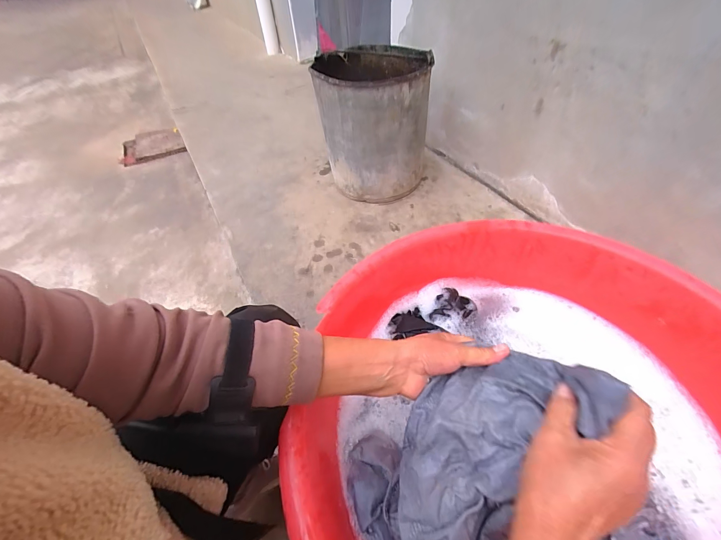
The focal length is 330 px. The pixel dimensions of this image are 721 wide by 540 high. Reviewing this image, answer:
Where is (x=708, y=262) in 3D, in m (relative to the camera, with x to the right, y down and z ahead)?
(0.587, -0.013, 0.552)

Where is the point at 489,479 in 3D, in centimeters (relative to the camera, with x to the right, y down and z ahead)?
(11.1, 18.0, 28.2)

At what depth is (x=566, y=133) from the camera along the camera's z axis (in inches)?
26.62

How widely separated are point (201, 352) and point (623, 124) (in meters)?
0.748

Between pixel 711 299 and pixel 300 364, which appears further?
pixel 711 299

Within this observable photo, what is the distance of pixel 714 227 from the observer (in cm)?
53.1

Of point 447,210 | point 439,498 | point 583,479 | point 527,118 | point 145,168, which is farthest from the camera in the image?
point 145,168

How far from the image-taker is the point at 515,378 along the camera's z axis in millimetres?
313

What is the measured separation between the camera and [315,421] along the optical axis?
0.494 metres

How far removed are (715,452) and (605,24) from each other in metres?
0.650

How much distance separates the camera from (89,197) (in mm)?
1470

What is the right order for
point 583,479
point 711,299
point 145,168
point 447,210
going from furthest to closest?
point 145,168, point 447,210, point 711,299, point 583,479

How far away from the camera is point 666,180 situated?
1.834ft

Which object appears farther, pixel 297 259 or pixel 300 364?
pixel 297 259

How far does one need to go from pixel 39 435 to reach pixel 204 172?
1.062 metres

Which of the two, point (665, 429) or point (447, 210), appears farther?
point (447, 210)

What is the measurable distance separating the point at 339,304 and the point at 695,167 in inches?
23.78

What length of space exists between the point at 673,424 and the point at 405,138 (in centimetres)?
72.4

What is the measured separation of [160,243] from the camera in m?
1.222

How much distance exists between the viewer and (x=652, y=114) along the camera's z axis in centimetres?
53.9

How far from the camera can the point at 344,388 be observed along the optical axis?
32.0 centimetres

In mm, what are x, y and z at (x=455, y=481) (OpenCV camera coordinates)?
(88, 196, 303)

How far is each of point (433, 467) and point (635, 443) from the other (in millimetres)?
155
